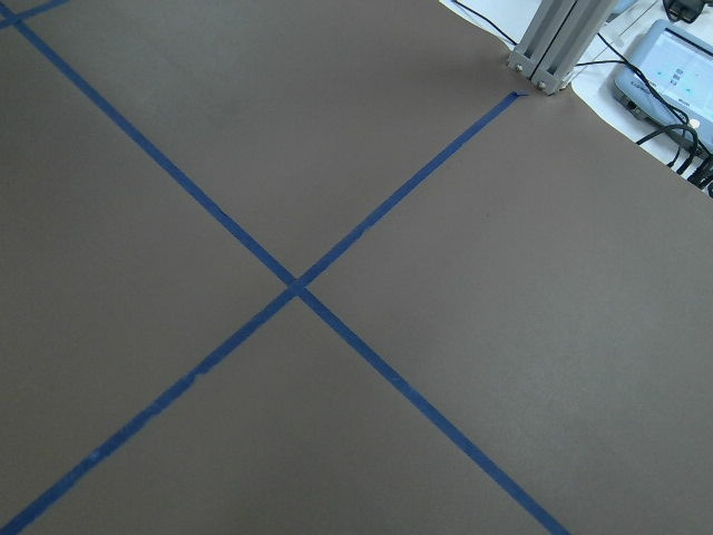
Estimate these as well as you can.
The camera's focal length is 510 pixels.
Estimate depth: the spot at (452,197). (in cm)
About 49.5 cm from the camera.
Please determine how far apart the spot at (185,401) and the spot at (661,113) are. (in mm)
About 731 mm.
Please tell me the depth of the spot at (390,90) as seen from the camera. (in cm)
Somewhere near 54.7 cm.
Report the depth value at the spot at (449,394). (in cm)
The depth is 40.3 cm.
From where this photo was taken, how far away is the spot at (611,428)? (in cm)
Depth: 41.3 cm.
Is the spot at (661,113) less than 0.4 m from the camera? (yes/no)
no
